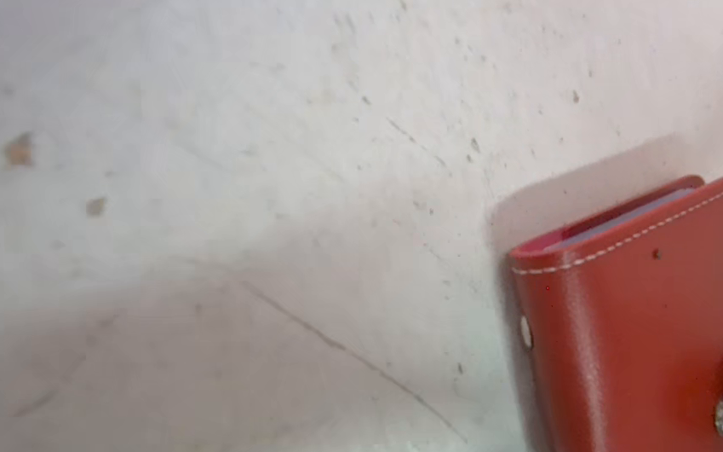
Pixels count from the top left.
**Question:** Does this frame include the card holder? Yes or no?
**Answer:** Yes.

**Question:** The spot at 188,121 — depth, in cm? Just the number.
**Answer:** 9.4

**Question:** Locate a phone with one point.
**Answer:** Not in the image.

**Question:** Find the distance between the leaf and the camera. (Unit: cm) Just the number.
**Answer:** Not in this picture.

